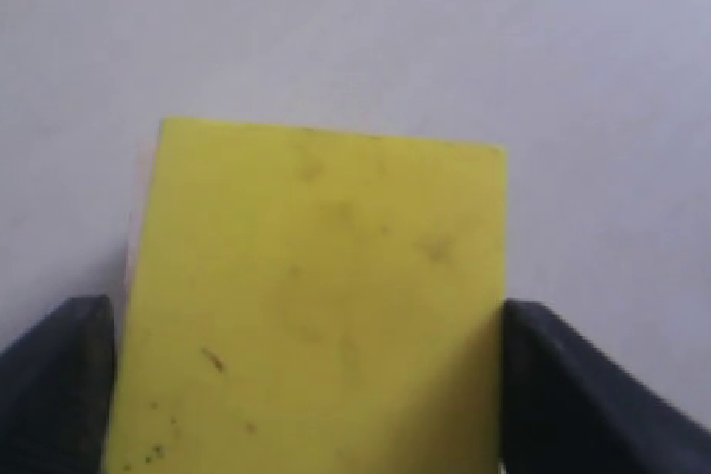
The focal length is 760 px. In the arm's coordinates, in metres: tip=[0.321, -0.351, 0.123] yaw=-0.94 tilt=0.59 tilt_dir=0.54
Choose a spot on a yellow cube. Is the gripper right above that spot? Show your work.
Yellow cube: at (310, 372)
Spot straight below the gripper: (316, 355)
Gap right in the image ~ -0.001 m
Gap up in the image ~ -0.002 m
Image right, in the arm's axes = (cos(yaw), sin(yaw)) = (cos(-0.94), sin(-0.94)) = (0.590, -0.808)
Image up, in the arm's axes = (-sin(yaw), cos(yaw)) = (0.808, 0.590)
Move = gap right * image right + gap up * image up = -0.001 * (0.590, -0.808) + (-0.002) * (0.808, 0.590) = (-0.002, 0.000) m
Target = tip + move = (0.321, -0.351) + (-0.002, 0.000) = (0.319, -0.351) m
Distance to move = sqrt((-0.002)**2 + 0.000**2) = 0.002 m
Lined up (within 0.02 m)? 0.002 < 0.02, so yes
